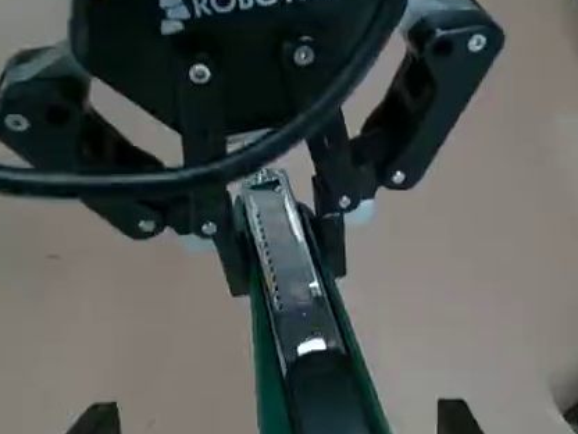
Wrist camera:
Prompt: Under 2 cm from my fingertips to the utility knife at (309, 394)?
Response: no

